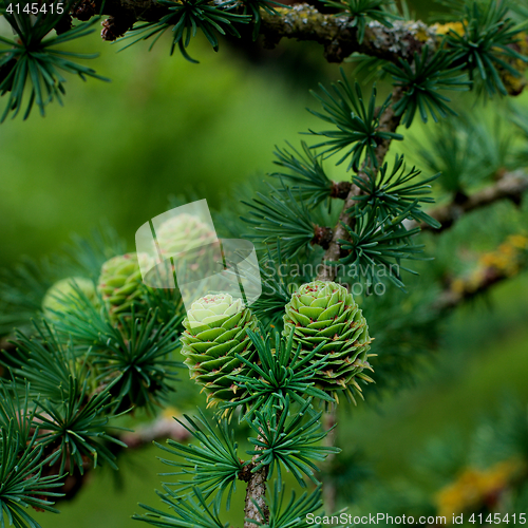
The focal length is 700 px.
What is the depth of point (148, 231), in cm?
22.7
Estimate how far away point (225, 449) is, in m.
0.181
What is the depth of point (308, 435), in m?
0.174
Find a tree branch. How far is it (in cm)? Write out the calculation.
Pixel: (355, 191)
Opposite edges: (321, 280), (399, 88)
Apparent span = √((399 − 321)² + (280 − 88)²) = 207 px
Physical span ≈ 5.9 cm
Depth = focal length × physical span ÷ apparent span = 700 × 5.9 ÷ 207 = 20.0 cm
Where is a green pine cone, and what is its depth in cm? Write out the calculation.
Pixel: (331, 331)
Opposite edges: (308, 283), (353, 399)
Apparent span = √((353 − 308)² + (399 − 283)²) = 124 px
Physical span ≈ 3.2 cm
Depth = focal length × physical span ÷ apparent span = 700 × 3.2 ÷ 124 = 18.1 cm
